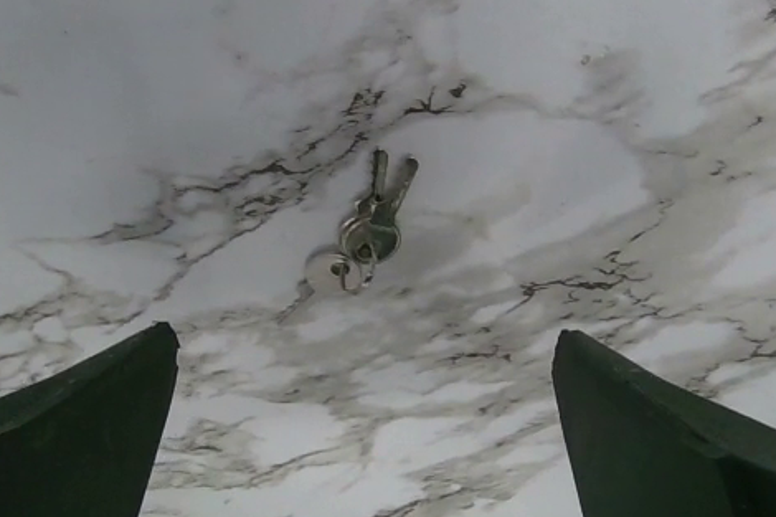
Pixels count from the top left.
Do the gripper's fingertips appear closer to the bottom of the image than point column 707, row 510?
No.
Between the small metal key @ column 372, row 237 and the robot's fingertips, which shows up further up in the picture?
The small metal key @ column 372, row 237.
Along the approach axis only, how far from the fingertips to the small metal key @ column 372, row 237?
Approx. 3.3 centimeters.
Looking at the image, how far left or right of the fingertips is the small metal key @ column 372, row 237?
Right: 0.1 centimeters.
